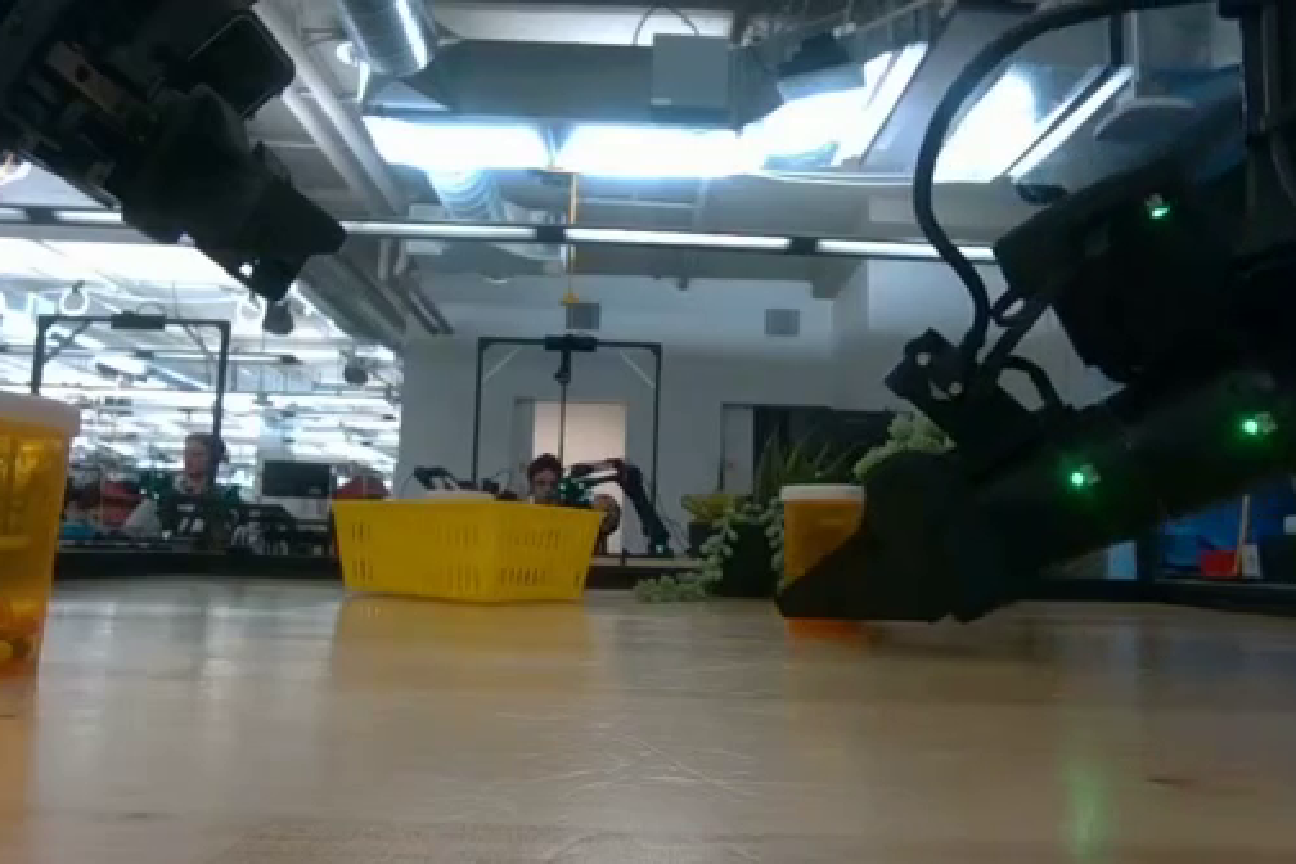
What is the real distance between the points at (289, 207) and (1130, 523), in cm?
36.7
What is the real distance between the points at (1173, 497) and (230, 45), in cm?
44.5
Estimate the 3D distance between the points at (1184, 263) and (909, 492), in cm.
13.1
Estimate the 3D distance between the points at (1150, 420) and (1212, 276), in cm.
5.5
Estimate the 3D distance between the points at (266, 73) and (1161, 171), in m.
0.40
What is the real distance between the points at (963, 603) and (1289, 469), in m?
0.14
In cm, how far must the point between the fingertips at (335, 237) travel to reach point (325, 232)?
0.5
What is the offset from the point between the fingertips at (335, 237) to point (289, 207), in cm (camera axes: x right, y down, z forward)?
-1.8, -1.2, -0.5
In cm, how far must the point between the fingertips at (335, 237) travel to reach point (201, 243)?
7.0
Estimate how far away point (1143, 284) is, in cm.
30.5
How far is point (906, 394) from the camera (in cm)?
36.5
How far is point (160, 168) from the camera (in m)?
0.35
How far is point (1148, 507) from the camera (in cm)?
32.1
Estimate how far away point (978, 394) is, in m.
0.34
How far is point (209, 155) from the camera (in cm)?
36.6
